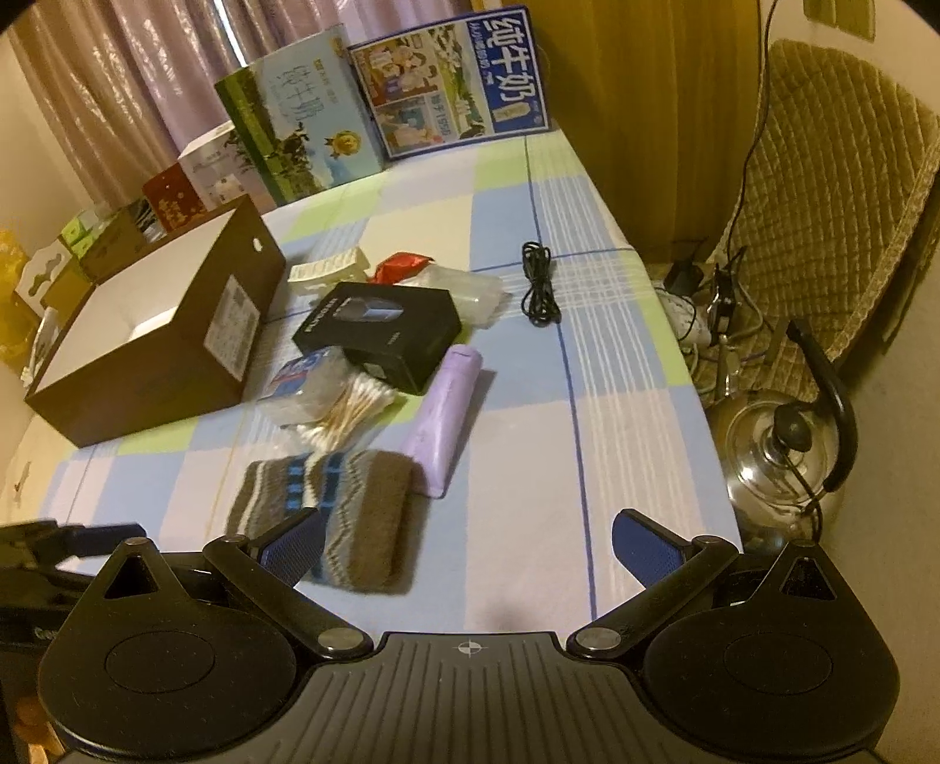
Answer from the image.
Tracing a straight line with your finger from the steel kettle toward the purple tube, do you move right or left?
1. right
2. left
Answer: 2. left
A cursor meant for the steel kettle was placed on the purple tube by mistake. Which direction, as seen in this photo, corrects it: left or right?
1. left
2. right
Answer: 2. right
